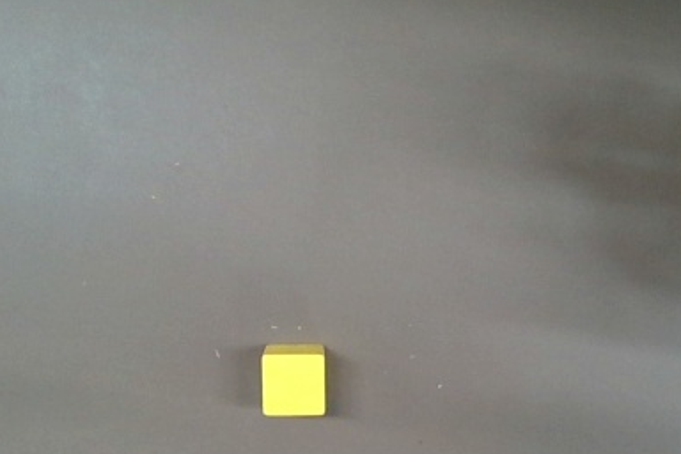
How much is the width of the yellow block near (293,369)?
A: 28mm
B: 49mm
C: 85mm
B
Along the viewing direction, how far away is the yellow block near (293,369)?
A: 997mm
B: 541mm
B
